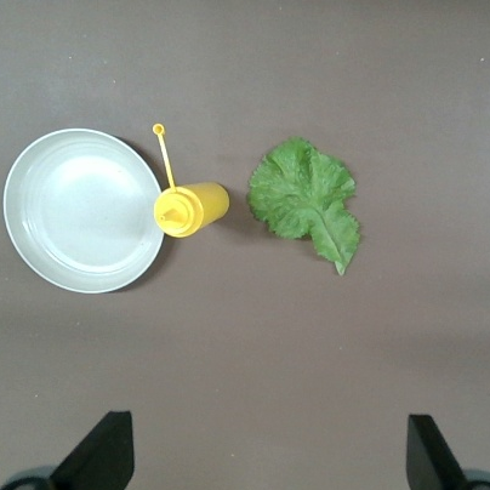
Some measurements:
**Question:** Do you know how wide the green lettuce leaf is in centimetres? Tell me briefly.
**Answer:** It's about 14.2 centimetres across.

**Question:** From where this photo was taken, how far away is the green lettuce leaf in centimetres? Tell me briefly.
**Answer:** About 55.9 centimetres from the camera.

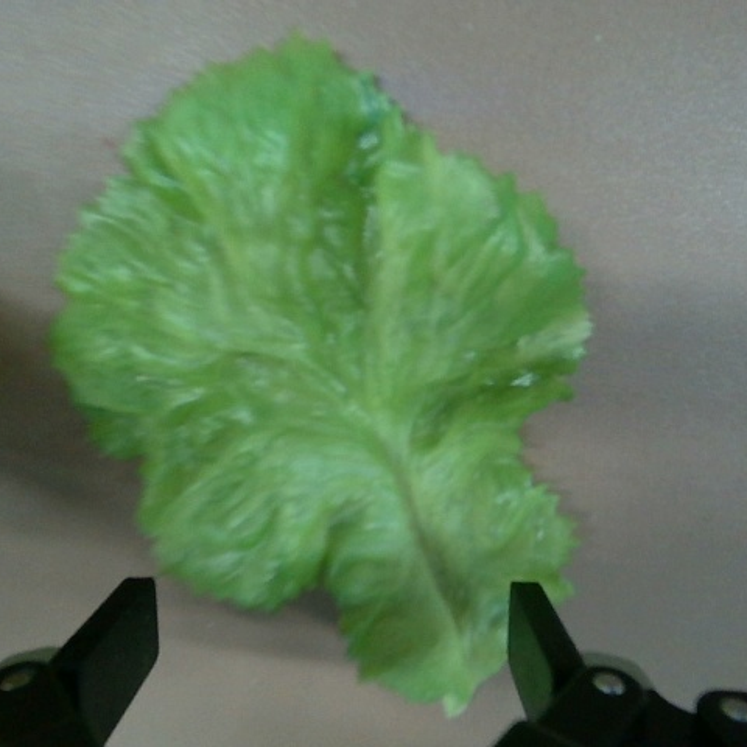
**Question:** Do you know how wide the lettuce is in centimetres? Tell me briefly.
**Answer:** It's about 14.3 centimetres across.

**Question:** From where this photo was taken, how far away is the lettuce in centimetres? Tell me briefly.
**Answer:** About 13.4 centimetres from the camera.

